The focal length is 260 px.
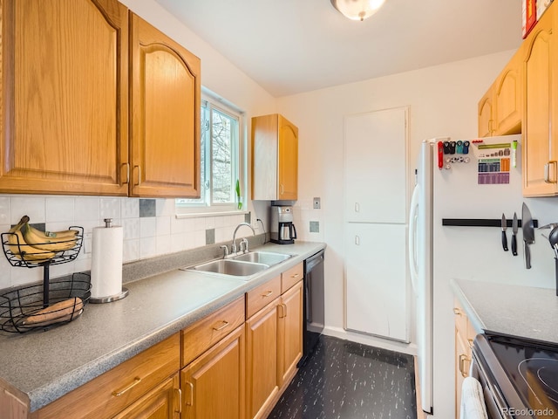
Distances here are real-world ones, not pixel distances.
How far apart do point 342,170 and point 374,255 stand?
86 cm

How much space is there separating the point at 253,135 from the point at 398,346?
7.65 ft

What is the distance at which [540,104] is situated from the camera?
3.67 feet

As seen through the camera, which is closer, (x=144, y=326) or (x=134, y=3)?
(x=144, y=326)

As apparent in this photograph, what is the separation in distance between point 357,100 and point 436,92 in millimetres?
660

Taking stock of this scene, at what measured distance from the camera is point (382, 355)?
7.57 ft

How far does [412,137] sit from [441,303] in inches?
56.6

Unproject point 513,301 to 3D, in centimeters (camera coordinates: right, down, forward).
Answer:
(104, 41, 117)

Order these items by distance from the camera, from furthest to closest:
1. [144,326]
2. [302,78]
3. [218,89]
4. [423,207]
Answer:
[302,78] > [218,89] > [423,207] > [144,326]

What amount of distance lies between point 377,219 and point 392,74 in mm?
1320

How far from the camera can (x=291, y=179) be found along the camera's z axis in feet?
8.65

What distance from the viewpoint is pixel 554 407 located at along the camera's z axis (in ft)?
1.97

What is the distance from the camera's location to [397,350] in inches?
92.9

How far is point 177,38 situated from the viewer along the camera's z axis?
168cm

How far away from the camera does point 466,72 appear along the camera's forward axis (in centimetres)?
214

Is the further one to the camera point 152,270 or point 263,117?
point 263,117

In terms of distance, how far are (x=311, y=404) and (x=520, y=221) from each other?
5.36 ft

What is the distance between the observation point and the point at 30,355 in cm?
70

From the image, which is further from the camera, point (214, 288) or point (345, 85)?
point (345, 85)

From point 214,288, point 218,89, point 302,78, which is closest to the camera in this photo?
point 214,288

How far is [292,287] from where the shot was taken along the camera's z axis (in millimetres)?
1918

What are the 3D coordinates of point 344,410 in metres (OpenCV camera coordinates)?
(0.42, 1.28, 1.67)

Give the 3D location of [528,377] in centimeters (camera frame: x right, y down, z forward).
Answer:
(68, 46, 72)
